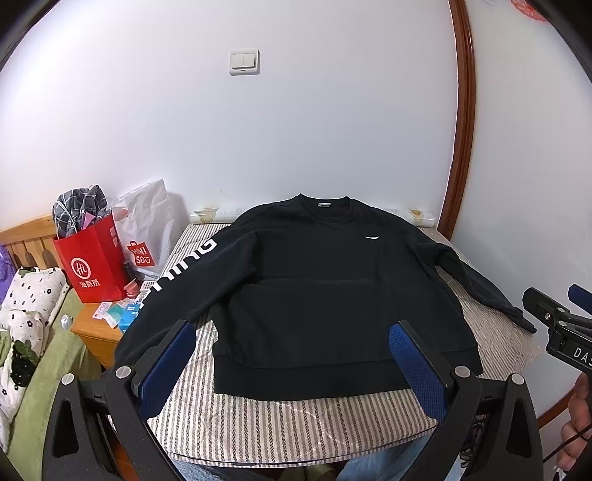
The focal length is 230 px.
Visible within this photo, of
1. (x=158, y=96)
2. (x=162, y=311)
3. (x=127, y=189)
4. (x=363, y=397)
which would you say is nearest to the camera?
(x=363, y=397)

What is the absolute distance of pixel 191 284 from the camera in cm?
43.1

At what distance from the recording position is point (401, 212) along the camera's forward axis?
73.4 cm

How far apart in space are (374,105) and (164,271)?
27.58 inches

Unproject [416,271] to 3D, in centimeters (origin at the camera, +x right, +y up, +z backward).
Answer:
(28.6, -7.0, -50.0)

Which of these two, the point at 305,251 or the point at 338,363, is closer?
the point at 338,363

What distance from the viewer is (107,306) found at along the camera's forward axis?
579 millimetres

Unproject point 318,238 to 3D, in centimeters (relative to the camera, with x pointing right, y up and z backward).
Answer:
(6.0, 0.5, -61.8)

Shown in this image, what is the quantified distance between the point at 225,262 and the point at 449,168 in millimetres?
766

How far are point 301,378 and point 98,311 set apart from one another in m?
0.732

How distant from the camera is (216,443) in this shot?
0.640 feet

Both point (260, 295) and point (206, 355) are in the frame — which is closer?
point (206, 355)

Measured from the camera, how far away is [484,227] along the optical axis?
0.623 metres

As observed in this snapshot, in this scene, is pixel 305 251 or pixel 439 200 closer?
pixel 305 251

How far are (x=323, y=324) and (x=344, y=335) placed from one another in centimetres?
4.0

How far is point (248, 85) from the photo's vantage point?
52.4 centimetres

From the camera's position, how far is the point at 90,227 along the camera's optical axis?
1.618 ft

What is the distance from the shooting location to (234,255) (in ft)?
1.692

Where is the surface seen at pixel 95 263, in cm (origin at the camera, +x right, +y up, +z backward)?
(-63.1, -6.1, -53.5)

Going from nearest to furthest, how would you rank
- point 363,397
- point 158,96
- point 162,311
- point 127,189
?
point 363,397
point 162,311
point 158,96
point 127,189

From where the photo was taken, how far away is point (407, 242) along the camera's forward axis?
60.2cm

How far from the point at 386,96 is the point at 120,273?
97.6cm

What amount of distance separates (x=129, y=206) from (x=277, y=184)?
0.455 metres
